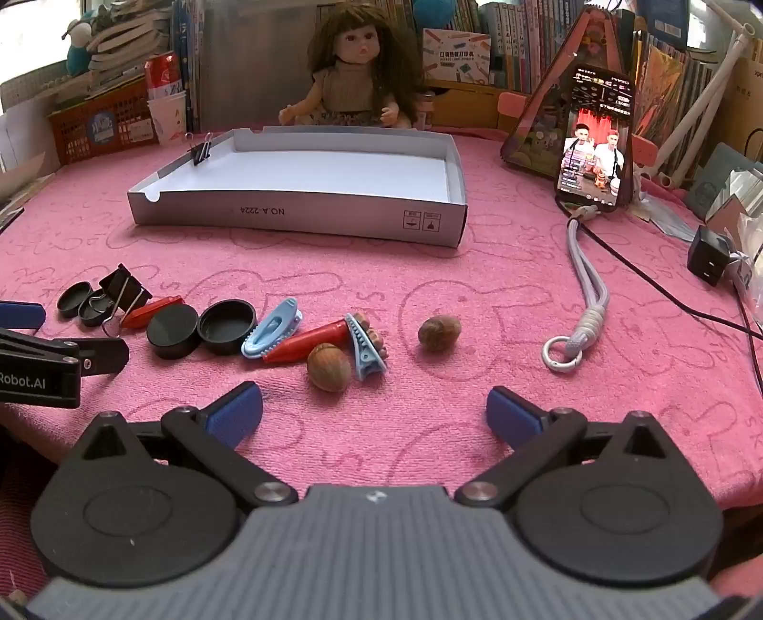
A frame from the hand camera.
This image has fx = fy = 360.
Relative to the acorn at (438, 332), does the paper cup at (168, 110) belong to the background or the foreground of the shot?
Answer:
the background
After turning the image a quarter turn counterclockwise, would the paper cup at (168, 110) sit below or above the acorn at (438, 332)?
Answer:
below
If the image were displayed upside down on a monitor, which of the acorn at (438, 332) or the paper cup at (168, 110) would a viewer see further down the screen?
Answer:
the paper cup
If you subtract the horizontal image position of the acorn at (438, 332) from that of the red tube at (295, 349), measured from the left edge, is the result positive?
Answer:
no
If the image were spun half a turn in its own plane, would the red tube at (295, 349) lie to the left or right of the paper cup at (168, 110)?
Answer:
left
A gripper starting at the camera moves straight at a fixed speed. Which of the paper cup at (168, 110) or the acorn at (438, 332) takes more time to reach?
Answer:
the paper cup
